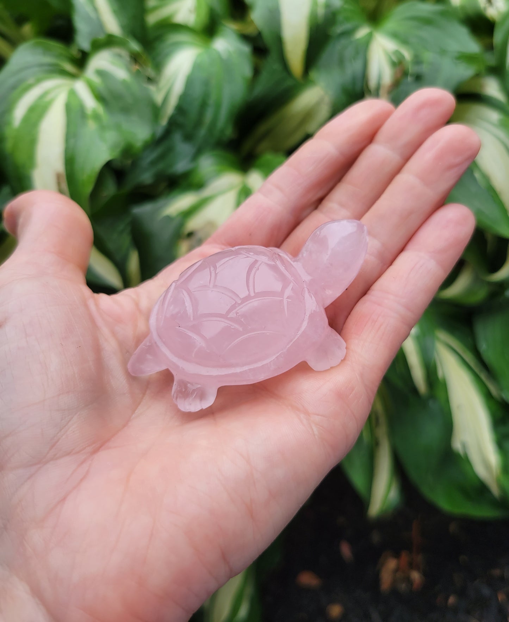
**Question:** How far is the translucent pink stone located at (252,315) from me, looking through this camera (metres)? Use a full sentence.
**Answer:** The translucent pink stone located at (252,315) lies at roughly 0.178 m from the camera.

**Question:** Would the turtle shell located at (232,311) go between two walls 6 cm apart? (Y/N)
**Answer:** Y

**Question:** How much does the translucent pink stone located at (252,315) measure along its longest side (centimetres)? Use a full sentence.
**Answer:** The estimate for the length of the translucent pink stone located at (252,315) is 7.3 cm.

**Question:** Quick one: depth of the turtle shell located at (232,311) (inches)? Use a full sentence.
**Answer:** The turtle shell located at (232,311) has a depth from the camera of 7.0 in.

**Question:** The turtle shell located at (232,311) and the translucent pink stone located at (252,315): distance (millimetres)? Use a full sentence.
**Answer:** As the crow flies, the turtle shell located at (232,311) to the translucent pink stone located at (252,315) is 6 mm.

